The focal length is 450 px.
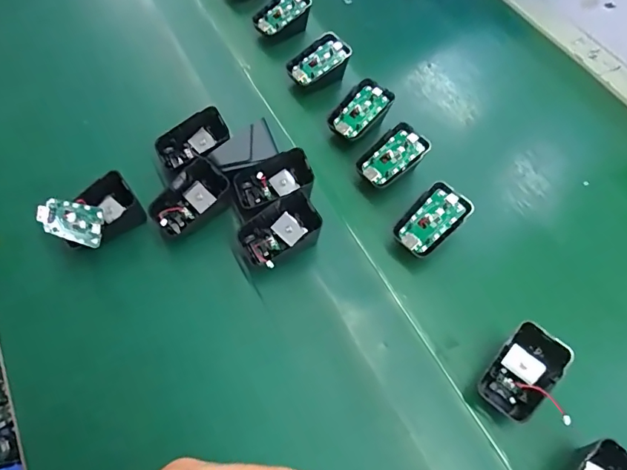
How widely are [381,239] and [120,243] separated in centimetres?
24.0

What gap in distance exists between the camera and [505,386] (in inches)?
13.73

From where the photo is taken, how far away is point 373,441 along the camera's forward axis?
1.083 ft

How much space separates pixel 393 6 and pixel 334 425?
56.7cm

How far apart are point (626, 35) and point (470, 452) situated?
2.158 ft

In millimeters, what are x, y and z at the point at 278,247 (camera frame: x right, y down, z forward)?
(-30, 11, 387)

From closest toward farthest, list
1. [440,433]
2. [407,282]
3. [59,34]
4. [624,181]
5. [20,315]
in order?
1. [440,433]
2. [20,315]
3. [59,34]
4. [624,181]
5. [407,282]

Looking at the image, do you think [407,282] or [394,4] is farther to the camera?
[407,282]

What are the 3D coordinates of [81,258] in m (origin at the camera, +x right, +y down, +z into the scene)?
(-0.201, 0.020, 0.388)

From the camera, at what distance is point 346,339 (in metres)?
0.365

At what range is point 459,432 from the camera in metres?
0.329

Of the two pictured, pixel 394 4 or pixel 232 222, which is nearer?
pixel 232 222

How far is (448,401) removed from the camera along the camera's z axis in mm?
340

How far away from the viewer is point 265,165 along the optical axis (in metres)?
0.412

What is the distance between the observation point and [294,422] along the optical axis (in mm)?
344

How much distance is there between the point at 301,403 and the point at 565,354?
0.665 feet

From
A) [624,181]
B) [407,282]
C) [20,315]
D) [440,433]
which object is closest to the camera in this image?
[440,433]

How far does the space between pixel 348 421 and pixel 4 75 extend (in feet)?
1.762

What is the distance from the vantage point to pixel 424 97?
1.752ft

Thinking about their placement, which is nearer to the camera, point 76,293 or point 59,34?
point 76,293

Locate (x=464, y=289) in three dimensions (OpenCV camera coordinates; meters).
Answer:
(0.251, 0.091, 0.745)

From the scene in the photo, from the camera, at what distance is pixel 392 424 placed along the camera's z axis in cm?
33.3

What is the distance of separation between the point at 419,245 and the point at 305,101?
0.234 m
